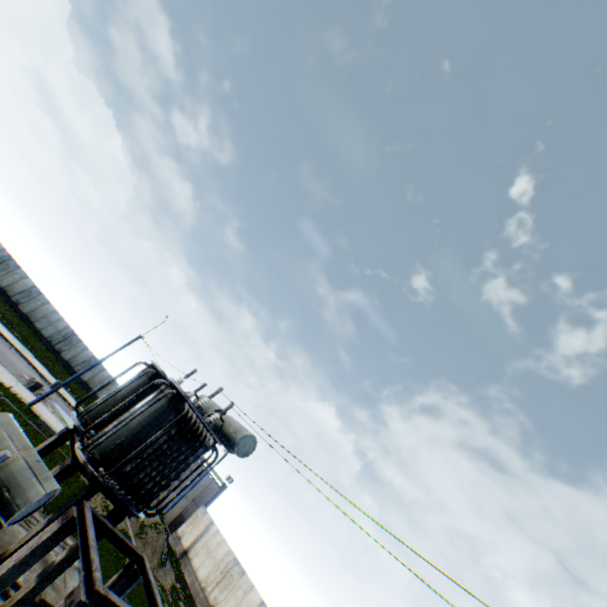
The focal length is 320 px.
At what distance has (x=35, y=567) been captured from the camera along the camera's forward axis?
34.9 feet

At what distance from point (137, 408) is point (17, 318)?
1498 inches

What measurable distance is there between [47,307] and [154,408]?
41258 millimetres

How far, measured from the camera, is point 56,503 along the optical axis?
46.9 feet

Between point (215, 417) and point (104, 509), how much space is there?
1455 cm

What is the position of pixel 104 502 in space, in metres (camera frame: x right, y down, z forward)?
(-12.02, 12.00, 18.90)

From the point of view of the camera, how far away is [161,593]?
1862cm

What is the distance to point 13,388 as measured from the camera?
2017cm

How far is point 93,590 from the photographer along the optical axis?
507cm

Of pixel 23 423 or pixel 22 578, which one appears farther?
pixel 23 423

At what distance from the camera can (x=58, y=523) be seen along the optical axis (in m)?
6.51

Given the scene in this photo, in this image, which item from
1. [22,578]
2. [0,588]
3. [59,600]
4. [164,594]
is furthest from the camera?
[164,594]

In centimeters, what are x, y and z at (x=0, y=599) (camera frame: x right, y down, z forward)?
(-834, 814, 859)

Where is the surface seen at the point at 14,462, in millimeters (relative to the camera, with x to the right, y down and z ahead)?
(-4950, 2732, 5388)

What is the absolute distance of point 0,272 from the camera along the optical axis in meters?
36.8

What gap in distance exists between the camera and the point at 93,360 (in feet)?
141

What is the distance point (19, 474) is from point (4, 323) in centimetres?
3359

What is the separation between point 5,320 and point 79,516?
3407 cm

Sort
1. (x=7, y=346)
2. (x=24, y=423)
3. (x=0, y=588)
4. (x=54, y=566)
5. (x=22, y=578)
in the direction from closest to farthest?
(x=0, y=588) → (x=54, y=566) → (x=22, y=578) → (x=24, y=423) → (x=7, y=346)

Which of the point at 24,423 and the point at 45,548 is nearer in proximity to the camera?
the point at 45,548

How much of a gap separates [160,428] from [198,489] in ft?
91.8

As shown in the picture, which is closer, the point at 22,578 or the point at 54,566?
the point at 54,566

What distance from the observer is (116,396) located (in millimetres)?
10613
